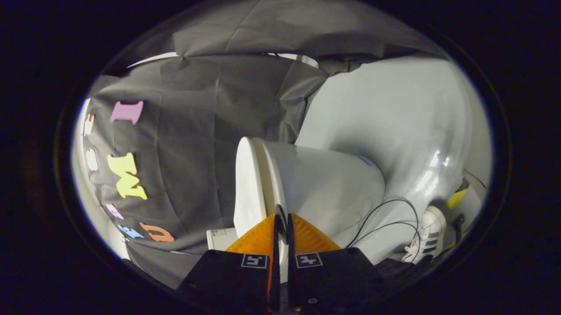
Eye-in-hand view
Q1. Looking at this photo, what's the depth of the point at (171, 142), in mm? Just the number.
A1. 707

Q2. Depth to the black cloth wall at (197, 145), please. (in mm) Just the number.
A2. 818

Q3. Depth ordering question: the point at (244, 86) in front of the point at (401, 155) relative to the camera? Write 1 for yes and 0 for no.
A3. 0

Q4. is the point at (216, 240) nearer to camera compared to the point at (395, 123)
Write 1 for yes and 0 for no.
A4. 0

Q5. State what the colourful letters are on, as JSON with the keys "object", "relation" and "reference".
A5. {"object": "colourful letters", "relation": "on", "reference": "dark fabric"}

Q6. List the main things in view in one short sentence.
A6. In view are a gripper with orange fingers, a white bucket-like container, dark fabric, colourful letters, a shiny pale surface, a thin dark cable and a striped shoe.

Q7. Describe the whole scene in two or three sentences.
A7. A wide-angle view shows a gripper with orange fingers in front of a white, bucket-like container lying on its side. Dark creased fabric with colourful foam-like letters fills the left, and a smooth, shiny pale surface curves across the right. A striped shoe and a thin dark cable are visible at the lower right.

